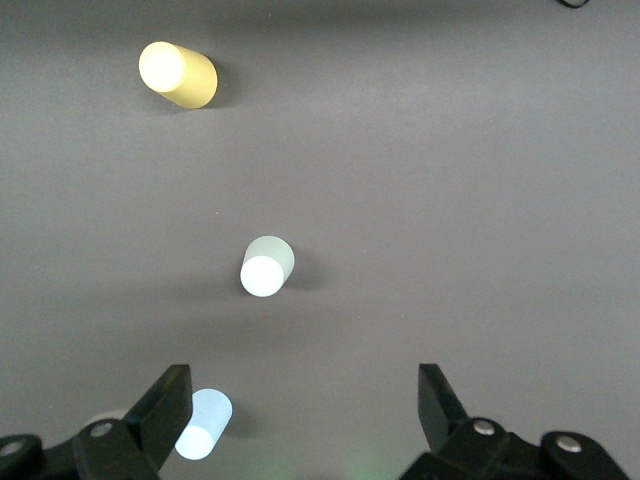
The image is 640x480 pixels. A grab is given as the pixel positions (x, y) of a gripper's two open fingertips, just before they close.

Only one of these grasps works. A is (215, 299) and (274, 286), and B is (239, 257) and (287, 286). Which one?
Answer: B

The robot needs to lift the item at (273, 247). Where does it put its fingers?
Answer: [[240, 255], [292, 279]]

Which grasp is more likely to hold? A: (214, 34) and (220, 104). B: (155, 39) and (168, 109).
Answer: B

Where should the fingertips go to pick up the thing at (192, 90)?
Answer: [[162, 105], [192, 44]]

